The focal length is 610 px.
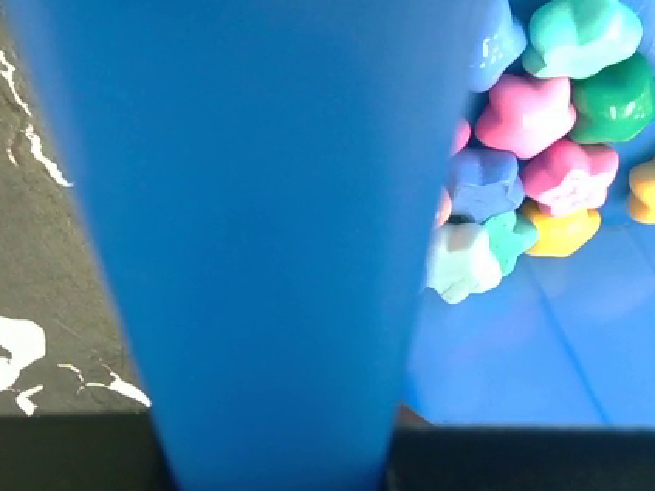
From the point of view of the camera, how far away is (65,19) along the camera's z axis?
28 mm

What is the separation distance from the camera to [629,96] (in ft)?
0.454

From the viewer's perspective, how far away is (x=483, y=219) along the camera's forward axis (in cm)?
16.1

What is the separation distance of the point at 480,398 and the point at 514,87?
2.93 inches

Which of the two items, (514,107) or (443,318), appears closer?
(514,107)

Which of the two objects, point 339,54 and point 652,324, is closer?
point 339,54

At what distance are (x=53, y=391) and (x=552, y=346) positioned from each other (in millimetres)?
150

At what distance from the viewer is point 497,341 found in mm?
160

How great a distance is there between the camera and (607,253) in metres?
0.181

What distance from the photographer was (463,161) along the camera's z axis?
0.150 metres

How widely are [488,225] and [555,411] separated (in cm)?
4.9

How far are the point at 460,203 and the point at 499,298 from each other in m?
0.033

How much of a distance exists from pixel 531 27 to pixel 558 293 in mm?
76

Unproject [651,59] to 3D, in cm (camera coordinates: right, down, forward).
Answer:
(8.0, -4.6, 15.0)

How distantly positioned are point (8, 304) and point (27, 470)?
0.148 m

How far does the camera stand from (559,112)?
141 millimetres

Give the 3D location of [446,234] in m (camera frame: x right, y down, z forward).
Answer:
(0.031, -0.003, 0.158)

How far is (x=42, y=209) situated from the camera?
0.510 feet

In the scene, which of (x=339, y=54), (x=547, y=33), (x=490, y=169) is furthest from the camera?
(x=490, y=169)

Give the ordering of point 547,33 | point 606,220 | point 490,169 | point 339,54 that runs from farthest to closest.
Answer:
1. point 606,220
2. point 490,169
3. point 547,33
4. point 339,54

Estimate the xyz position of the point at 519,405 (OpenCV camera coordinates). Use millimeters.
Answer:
(47, 39, 149)

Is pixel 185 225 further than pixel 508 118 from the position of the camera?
No

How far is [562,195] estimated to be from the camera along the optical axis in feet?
0.517
